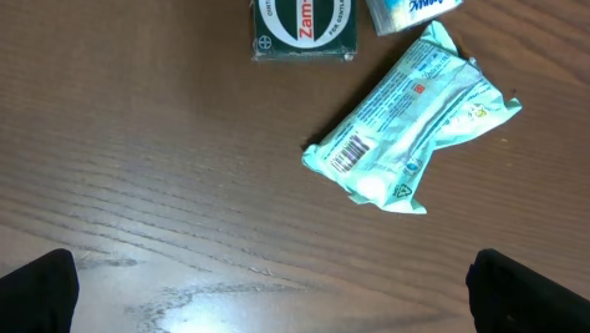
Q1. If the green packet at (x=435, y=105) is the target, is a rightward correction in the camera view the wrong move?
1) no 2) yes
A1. 1

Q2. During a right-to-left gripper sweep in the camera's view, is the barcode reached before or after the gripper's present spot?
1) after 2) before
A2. 2

